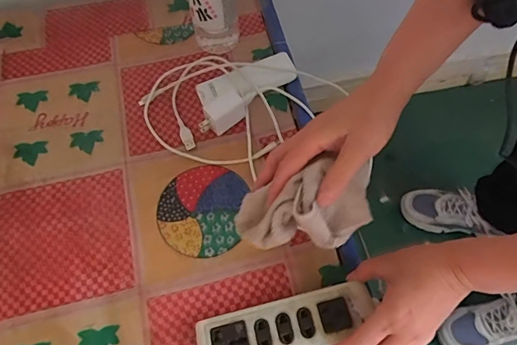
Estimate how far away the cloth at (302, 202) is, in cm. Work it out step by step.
Edge pixels: (235, 216), (372, 216)
Real span ≈ 12.4 cm
Span in pixels = 372 − 235 = 137 px
Focal length ≈ 440 px
Distance = focal length × real span / span in pixels = 440 × 12.4 / 137 = 39.8 cm
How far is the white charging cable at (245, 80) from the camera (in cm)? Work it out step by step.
Edge pixels: (146, 93), (347, 93)
Real span ≈ 25.7 cm
Span in pixels = 347 − 146 = 201 px
Distance = focal length × real span / span in pixels = 440 × 25.7 / 201 = 56.3 cm
